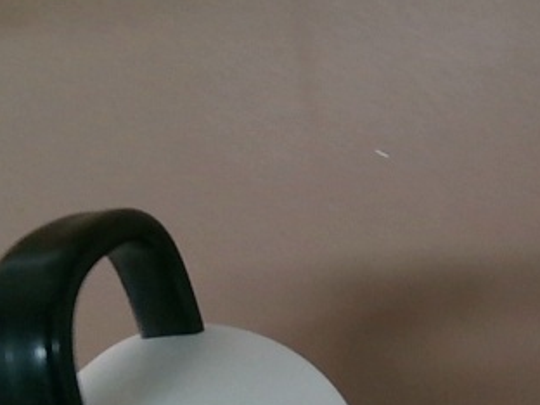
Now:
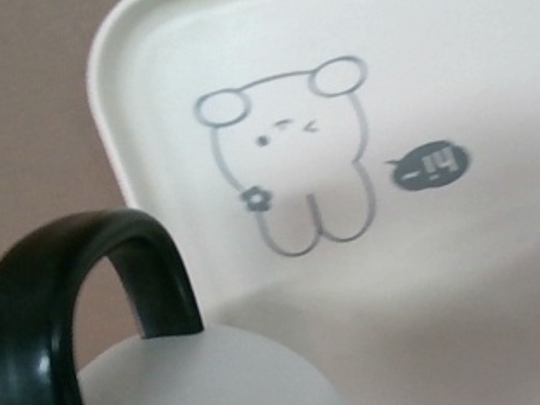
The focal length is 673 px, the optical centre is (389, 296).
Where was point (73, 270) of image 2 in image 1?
on the gripper
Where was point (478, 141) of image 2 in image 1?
out of view
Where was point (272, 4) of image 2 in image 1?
out of view
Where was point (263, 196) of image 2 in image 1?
out of view
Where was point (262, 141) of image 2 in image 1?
out of view
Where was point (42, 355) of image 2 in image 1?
on the gripper
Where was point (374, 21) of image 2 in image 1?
out of view
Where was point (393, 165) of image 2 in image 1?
out of view
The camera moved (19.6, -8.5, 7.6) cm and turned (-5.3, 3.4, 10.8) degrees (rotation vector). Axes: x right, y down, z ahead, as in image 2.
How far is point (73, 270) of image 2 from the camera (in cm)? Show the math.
In image 1: it moves with the camera, so can't triangulate
Depth ≈ 11.5 cm
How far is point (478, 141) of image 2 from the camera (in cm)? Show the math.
In image 1: out of view, so can't triangulate
Depth ≈ 23.9 cm
